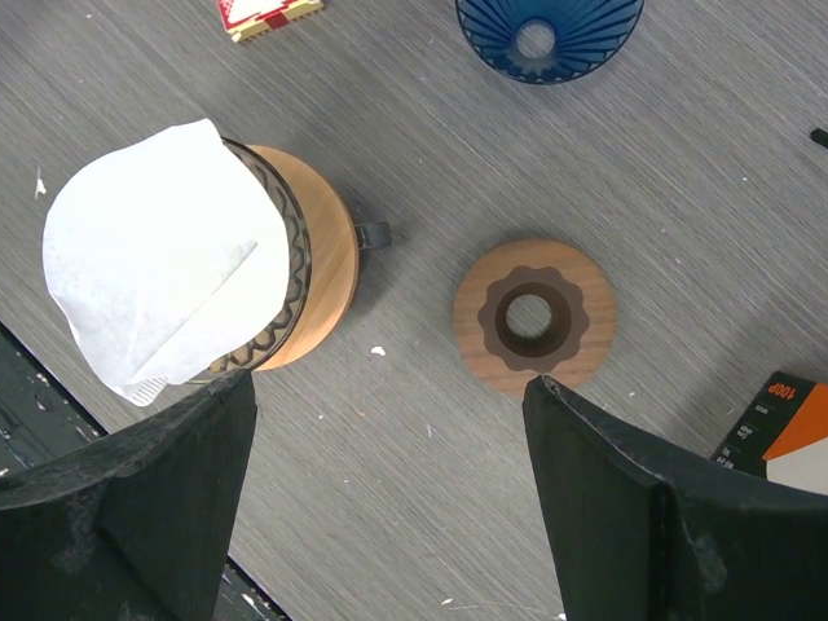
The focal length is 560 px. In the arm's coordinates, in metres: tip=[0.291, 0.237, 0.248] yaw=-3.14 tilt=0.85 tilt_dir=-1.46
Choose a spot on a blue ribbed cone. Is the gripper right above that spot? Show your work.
Blue ribbed cone: pixel (582, 29)
Going straight down, the gripper lands at: (434, 335)
Gap right in the image ≈ 0.086 m
Gap up in the image ≈ 0.178 m
Image right, in the arm's axes = (cos(yaw), sin(yaw)) = (cos(-3.14), sin(-3.14)) = (-1.000, -0.002)
Image up, in the arm's axes = (-sin(yaw), cos(yaw)) = (0.002, -1.000)
Move = gap right × image right + gap up × image up = 0.086 × (-1.000, -0.002) + 0.178 × (0.002, -1.000) = (-0.086, -0.178) m
Target = tip + move = (0.291, 0.237) + (-0.086, -0.178) = (0.205, 0.059) m
Length of the move = √((-0.086)² + (-0.178)²) = 0.198 m
Lined up (within 0.02 m)? 0.198 ≥ 0.02, so no
